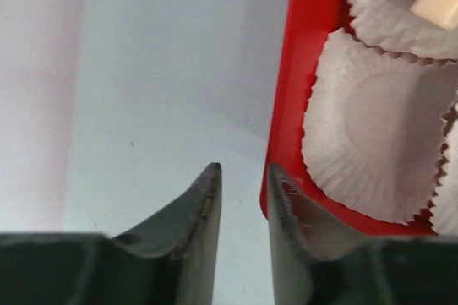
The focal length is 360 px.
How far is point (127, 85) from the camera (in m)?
0.294
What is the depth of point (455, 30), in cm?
15.4
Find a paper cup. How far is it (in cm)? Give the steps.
Location: (382, 98)
Endpoints: (361, 212), (402, 56)
Span in the image = √((402 − 361)² + (212 − 56)²) = 161 px
Physical span ≈ 7.7 cm
Depth = focal length × physical span / span in the image = 360 × 7.7 / 161 = 17.2 cm
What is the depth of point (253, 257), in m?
0.255
